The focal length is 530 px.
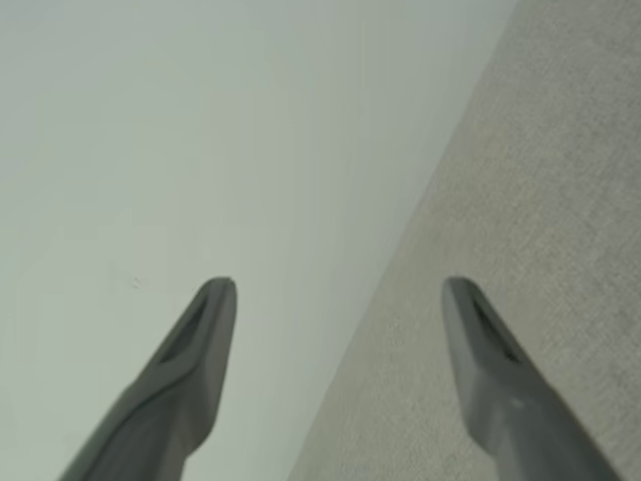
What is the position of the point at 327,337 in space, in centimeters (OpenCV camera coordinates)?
(1.1, 14.4, 76.6)

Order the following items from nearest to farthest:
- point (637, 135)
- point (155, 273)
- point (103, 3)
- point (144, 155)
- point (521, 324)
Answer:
point (637, 135) → point (521, 324) → point (103, 3) → point (144, 155) → point (155, 273)

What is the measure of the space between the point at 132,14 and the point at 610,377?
0.559 metres

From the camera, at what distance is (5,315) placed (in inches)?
29.29

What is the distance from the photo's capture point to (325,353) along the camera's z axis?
0.781 metres

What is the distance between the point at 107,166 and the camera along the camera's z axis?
0.636 metres

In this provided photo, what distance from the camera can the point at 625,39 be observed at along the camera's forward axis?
22.6 centimetres

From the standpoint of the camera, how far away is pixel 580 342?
0.643ft

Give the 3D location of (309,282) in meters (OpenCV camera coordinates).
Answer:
(-0.015, 0.057, 0.716)

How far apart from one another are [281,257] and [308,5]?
0.307m

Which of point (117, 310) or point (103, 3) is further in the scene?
point (117, 310)

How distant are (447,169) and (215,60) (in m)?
0.312

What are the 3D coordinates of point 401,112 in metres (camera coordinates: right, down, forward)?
(0.094, -0.148, 0.604)

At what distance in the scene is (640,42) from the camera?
0.216 meters

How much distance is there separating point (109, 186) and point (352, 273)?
1.082 ft

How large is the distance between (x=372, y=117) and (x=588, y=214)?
0.417m

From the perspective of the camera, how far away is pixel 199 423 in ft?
0.278

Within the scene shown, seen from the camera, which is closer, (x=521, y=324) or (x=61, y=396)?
(x=521, y=324)

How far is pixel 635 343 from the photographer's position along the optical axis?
0.566 ft

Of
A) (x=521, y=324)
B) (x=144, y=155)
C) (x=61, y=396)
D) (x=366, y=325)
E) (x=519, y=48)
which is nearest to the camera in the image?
(x=521, y=324)

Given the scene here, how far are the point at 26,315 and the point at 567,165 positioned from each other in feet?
2.464

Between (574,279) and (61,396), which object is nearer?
(574,279)

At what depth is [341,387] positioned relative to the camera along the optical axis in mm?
482
